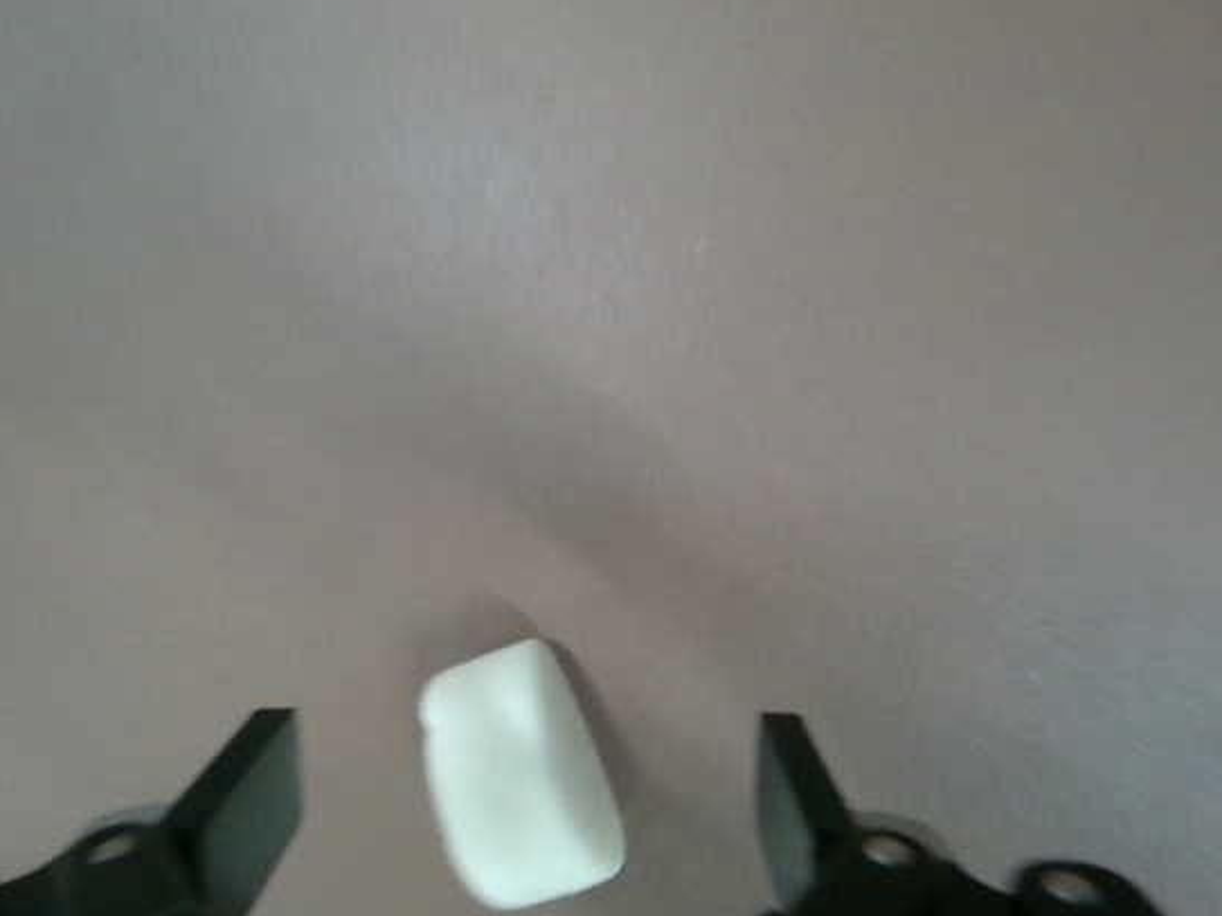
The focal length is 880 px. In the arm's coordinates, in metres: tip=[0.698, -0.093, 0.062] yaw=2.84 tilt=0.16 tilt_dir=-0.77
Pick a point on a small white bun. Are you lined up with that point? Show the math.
Small white bun: at (520, 775)
Going straight down, the gripper lands at: (577, 674)
Offset right in the image: about -0.010 m
Offset up in the image: about -0.018 m
Image right, in the arm's axes = (cos(yaw), sin(yaw)) = (cos(2.84), sin(2.84)) = (-0.955, 0.297)
Image up, in the arm's axes = (-sin(yaw), cos(yaw)) = (-0.297, -0.955)
Move = offset right * image right + offset up * image up = -0.010 * (-0.955, 0.297) + (-0.018) * (-0.297, -0.955) = (0.015, 0.014) m
New position = tip + move = (0.698, -0.093) + (0.015, 0.014) = (0.713, -0.079) m
Distance to move = sqrt(0.015^2 + 0.014^2) = 0.021 m
Lined up (within 0.02 m)? 0.021 >= 0.02, so no
